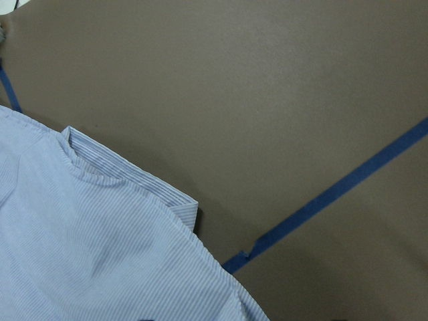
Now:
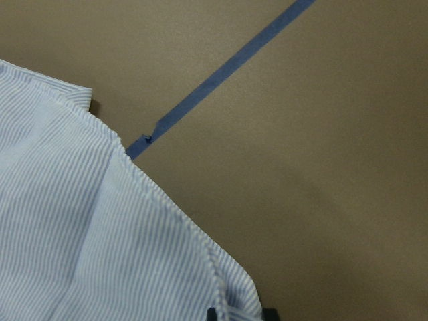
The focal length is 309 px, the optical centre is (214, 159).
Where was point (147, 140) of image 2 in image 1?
[246, 257]
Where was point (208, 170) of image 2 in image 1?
[303, 297]
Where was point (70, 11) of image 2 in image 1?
[173, 109]
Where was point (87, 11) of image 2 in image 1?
[189, 112]
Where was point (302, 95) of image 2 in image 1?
[396, 240]
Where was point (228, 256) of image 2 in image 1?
out of view
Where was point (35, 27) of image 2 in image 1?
[141, 120]
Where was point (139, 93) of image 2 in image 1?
[239, 207]
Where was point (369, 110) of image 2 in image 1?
out of view
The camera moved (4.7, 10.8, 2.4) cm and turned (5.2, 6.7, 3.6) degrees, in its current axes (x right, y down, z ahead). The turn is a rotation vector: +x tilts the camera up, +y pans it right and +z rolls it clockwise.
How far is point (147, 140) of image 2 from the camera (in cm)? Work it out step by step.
Same point in image 1: (246, 257)
Lens distortion: small
Without the rotation = (246, 257) rotated by (-5.2, -6.7, -3.6) degrees = (217, 287)
Shift in y = 287 - 140 = 147 px
Pixels from centre = 287 - 159 = 128 px
Depth = (focal length * move down - pixels from centre * move ahead) / shift = (309 * 10.8 - 128 * 2.4) / 147 = (3337.2 - 307.2) / 147 = 3030 / 147 = 20.6 cm
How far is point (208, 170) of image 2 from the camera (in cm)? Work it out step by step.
Same point in image 1: (303, 297)
Lens distortion: small
Without the rotation = (303, 297) rotated by (-5.2, -6.7, -3.6) degrees = (277, 323)
Shift in y = 323 - 170 = 153 px
Pixels from centre = 323 - 159 = 164 px
Depth = (focal length * move down - pixels from centre * move ahead) / shift = (309 * 10.8 - 164 * 2.4) / 153 = (3337.2 - 393.6) / 153 = 2943.6 / 153 = 19.2 cm
